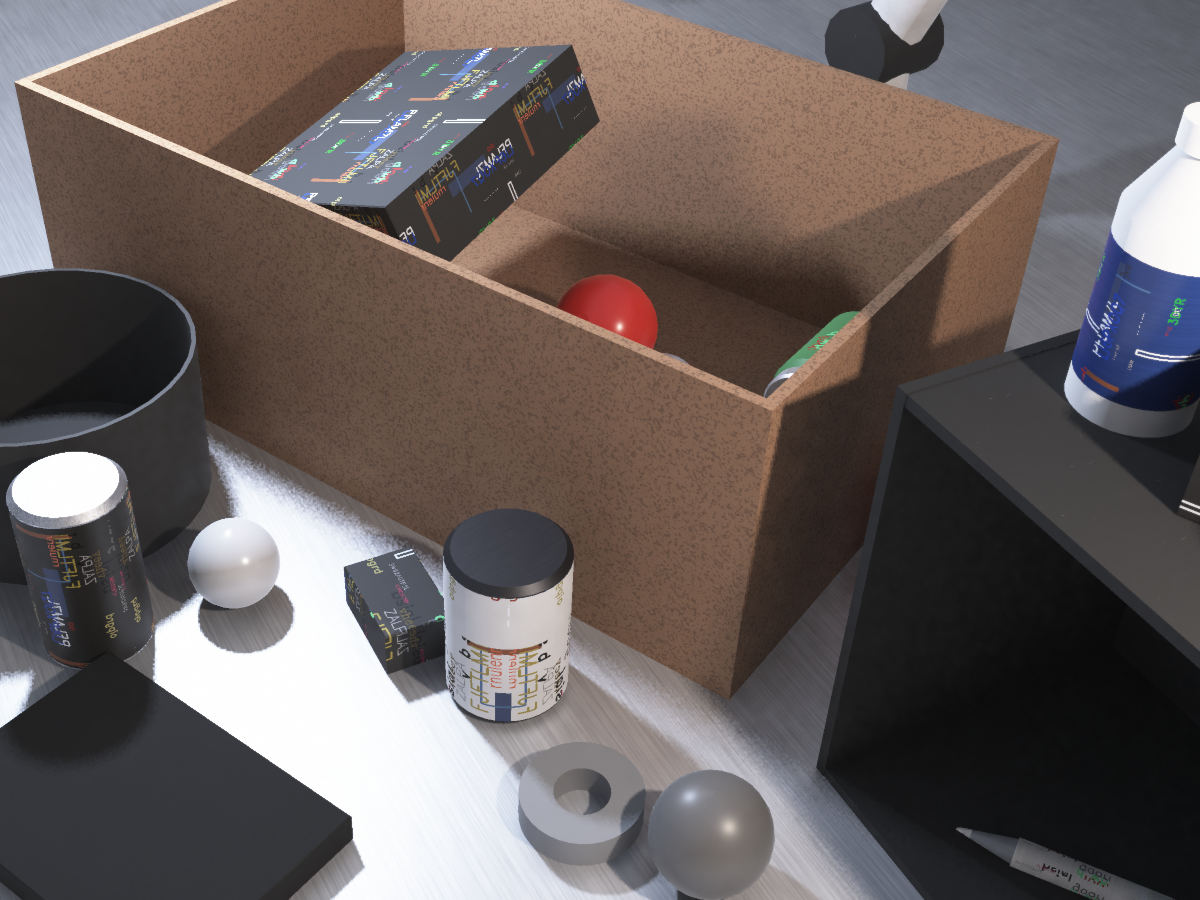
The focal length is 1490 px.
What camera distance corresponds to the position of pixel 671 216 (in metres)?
1.255

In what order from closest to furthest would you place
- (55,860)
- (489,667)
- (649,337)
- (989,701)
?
(55,860) < (489,667) < (989,701) < (649,337)

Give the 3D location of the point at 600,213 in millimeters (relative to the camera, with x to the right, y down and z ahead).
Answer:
(0, -207, 1300)

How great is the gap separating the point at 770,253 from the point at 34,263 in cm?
61.5

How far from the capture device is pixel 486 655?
841 millimetres

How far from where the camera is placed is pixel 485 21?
1.268m

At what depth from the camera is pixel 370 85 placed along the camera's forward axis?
1.111 m

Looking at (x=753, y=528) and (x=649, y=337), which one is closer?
(x=753, y=528)

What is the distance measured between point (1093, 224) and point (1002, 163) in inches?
14.78

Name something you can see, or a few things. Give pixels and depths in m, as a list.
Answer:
- box [397, 608]: 0.904 m

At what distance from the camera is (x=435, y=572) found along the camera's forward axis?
97.8 cm

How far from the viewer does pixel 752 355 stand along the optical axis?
3.892 ft

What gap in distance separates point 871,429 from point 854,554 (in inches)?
4.66

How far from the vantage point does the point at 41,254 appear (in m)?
1.259

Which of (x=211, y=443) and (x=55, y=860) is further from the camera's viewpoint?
(x=211, y=443)

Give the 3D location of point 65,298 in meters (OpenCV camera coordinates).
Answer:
(-0.375, -0.106, 1.043)

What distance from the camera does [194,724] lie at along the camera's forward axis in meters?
0.841

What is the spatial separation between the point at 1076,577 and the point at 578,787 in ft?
1.032
